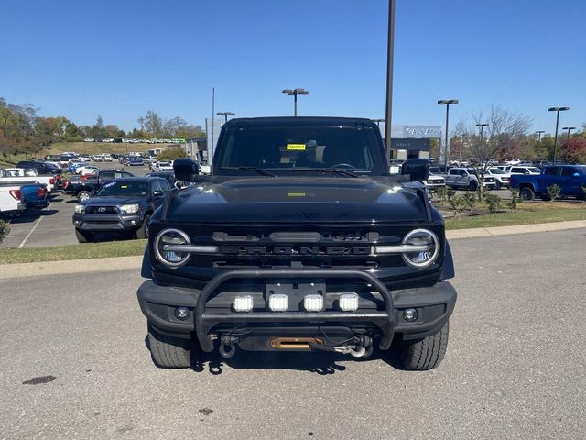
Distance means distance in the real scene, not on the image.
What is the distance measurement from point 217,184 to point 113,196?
8.98 metres

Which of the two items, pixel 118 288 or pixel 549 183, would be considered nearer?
pixel 118 288

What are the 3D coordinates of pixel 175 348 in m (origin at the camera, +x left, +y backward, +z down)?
(0.88, -3.86, 0.97)

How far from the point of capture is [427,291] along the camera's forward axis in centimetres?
330

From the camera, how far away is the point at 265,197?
3.55 metres

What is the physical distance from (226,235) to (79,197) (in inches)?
989

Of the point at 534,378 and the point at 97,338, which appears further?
the point at 97,338

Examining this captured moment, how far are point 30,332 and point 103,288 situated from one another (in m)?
1.77

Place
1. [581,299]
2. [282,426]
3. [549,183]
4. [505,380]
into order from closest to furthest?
[282,426] → [505,380] → [581,299] → [549,183]

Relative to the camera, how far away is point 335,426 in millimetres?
3199

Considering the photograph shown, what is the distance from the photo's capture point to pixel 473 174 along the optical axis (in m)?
34.8

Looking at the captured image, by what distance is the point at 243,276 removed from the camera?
3053mm

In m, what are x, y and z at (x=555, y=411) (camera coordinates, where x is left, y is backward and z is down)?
(-1.71, -3.35, 1.24)

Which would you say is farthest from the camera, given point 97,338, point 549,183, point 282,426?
point 549,183

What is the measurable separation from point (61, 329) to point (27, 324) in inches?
18.6

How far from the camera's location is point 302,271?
3.05 meters

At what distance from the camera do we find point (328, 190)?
378cm

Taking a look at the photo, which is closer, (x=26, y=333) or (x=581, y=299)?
(x=26, y=333)

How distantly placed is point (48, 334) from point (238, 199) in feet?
9.04

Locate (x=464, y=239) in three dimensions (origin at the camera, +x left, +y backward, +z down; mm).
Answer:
(-3631, -10859, 416)

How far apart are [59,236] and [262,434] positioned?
12.4 m

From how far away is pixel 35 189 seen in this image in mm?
17531

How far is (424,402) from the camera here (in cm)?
349
